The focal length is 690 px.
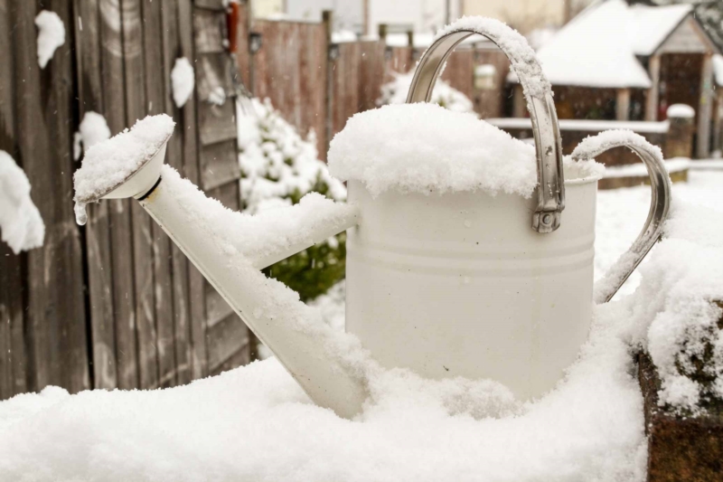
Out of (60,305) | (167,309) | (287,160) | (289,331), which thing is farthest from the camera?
(287,160)

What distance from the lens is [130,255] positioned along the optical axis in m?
2.27

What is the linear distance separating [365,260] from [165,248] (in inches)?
69.7

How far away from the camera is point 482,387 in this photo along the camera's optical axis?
0.80 meters

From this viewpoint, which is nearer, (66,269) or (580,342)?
(580,342)

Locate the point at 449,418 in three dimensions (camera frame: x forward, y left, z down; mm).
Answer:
(790, -101, 203)

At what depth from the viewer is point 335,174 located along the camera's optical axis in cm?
90

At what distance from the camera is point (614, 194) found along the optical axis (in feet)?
26.2

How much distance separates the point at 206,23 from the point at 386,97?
641 centimetres

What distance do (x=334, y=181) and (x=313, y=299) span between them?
0.94 meters

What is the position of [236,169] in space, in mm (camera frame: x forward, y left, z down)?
(3066, 557, -317)

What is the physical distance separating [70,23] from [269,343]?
1537 mm

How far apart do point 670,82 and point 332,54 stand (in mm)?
7404

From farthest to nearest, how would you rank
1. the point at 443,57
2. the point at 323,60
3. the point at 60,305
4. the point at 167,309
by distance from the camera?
the point at 323,60 → the point at 167,309 → the point at 60,305 → the point at 443,57

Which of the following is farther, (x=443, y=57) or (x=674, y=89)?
(x=674, y=89)

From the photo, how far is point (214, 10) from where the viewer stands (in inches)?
112

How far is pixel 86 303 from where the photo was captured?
2.07 m

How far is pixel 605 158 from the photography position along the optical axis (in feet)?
30.1

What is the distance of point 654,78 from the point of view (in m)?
11.0

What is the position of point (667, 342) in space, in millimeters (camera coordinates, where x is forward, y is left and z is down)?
(700, -310, 103)

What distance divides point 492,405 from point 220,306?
7.50 ft

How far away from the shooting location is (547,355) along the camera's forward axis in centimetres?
82

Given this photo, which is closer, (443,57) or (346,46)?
(443,57)
